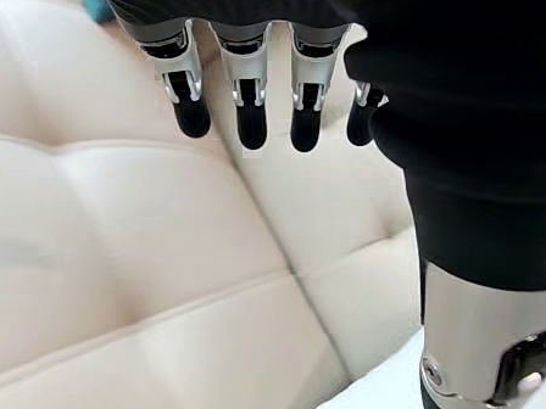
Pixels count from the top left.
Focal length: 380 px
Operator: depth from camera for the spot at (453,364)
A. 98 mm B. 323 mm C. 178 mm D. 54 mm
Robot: A
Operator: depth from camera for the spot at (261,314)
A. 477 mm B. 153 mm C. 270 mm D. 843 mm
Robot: A
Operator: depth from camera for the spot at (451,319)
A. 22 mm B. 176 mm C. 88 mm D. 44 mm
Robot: C
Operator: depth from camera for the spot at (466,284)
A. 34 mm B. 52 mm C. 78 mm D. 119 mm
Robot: C
